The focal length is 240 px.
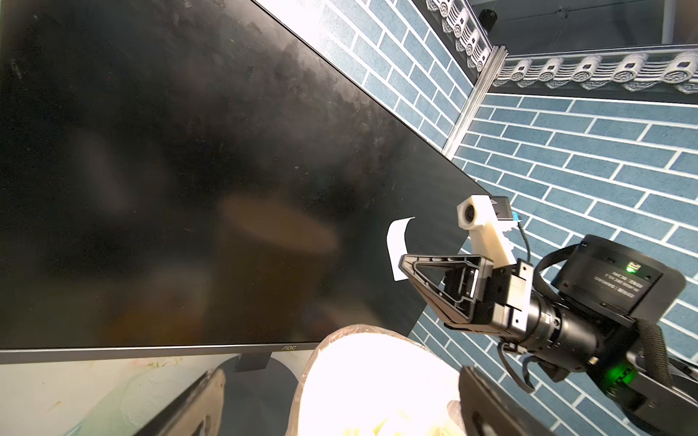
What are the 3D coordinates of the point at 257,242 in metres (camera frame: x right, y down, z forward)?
(-0.099, 0.011, 0.289)

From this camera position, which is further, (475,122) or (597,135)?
(475,122)

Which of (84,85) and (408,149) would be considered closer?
(84,85)

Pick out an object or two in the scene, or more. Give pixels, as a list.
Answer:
- pale blue sticky note (396, 245)

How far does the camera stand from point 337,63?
1.750ft

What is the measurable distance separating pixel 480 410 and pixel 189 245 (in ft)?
0.898

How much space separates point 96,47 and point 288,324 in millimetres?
334

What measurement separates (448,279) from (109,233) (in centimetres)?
32.2

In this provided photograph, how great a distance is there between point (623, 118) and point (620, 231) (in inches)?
9.18

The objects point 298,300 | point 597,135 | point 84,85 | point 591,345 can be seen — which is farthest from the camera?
point 597,135

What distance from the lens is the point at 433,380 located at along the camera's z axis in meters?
0.311

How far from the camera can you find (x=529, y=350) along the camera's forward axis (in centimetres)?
21.5

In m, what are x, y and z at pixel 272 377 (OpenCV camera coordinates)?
(-0.145, 0.288, 0.518)

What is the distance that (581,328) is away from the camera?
0.695ft

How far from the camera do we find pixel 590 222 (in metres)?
0.556

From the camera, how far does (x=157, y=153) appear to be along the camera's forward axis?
211mm

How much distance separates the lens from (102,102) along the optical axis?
0.601 ft

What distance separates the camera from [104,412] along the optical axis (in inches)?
14.50
